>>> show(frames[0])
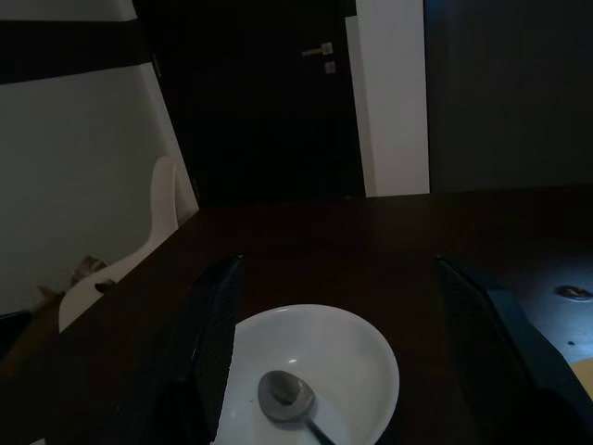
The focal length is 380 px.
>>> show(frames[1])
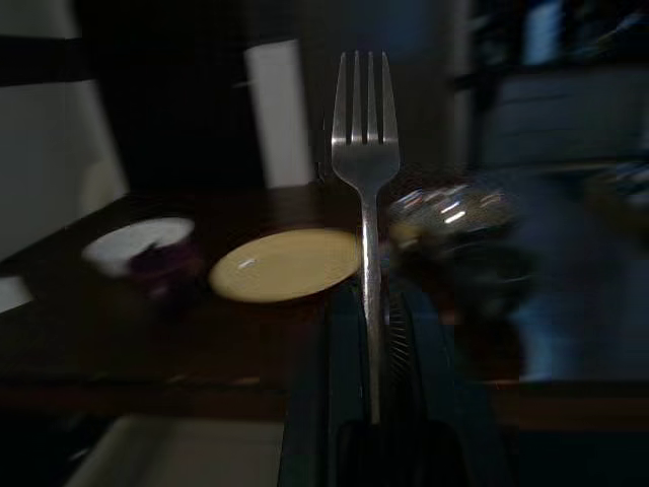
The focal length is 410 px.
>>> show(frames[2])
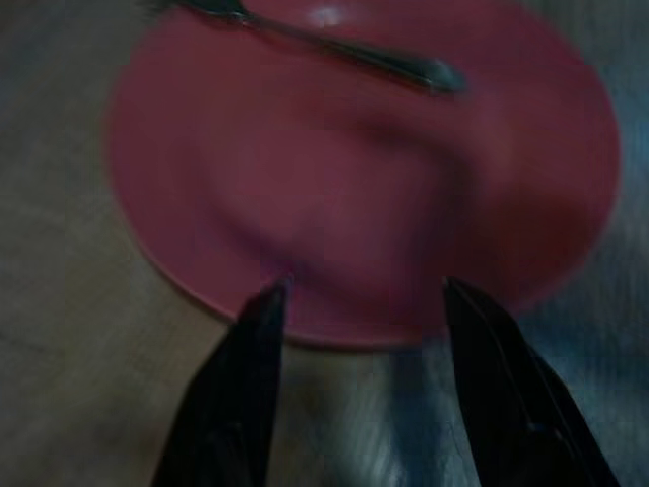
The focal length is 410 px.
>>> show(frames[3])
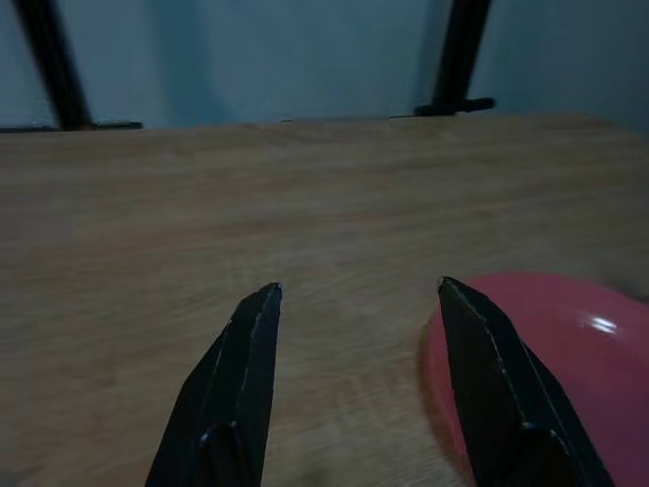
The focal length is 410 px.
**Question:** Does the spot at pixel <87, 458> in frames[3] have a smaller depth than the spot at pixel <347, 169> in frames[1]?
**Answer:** No.

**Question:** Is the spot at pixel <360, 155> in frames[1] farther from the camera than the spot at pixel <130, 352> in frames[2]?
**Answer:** No.

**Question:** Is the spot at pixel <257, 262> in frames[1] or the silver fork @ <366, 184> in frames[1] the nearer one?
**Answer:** The silver fork @ <366, 184> in frames[1].

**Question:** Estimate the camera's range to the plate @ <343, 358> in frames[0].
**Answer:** 27.6 cm.

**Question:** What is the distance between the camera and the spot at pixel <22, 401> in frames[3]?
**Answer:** 22.5 cm.

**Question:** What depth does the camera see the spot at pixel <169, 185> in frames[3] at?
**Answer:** 41.0 cm.

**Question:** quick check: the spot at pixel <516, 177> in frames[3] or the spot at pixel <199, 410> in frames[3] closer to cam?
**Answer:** The spot at pixel <199, 410> in frames[3].

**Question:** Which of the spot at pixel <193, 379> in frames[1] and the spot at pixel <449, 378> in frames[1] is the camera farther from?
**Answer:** The spot at pixel <193, 379> in frames[1].

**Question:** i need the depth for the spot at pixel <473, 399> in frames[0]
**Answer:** 8.1 cm.

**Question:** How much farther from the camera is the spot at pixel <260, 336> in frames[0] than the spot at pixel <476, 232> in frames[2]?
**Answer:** 13.6 cm.

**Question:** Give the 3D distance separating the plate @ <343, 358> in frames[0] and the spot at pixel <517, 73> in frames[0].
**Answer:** 77.6 cm.

